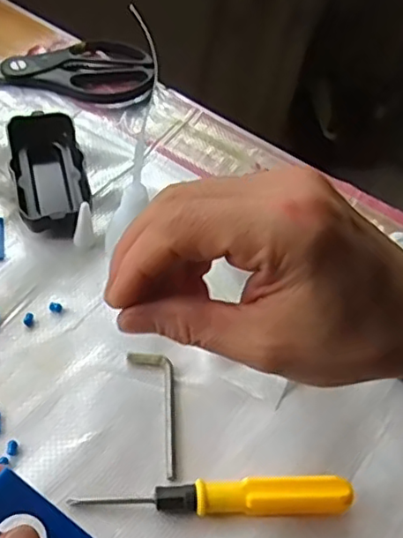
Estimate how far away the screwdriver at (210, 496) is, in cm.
30.5
